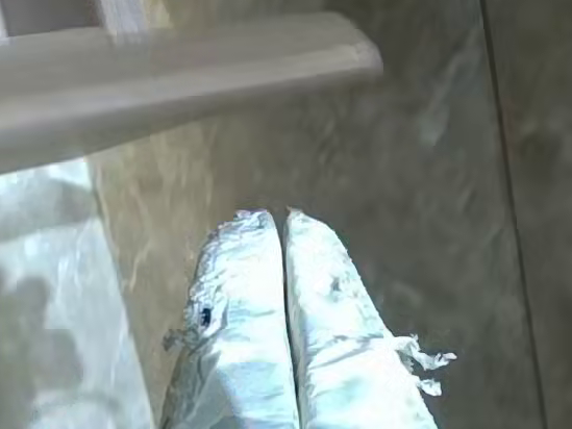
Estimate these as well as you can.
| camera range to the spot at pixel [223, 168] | 379 mm |
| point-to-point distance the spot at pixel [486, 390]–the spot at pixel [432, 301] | 41 mm |
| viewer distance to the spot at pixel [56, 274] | 522 mm |
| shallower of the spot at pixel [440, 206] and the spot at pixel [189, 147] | The spot at pixel [440, 206] |
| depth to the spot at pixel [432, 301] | 280 mm |
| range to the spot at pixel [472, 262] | 262 mm |
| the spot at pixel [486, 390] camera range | 269 mm |
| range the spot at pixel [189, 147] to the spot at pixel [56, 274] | 191 mm |
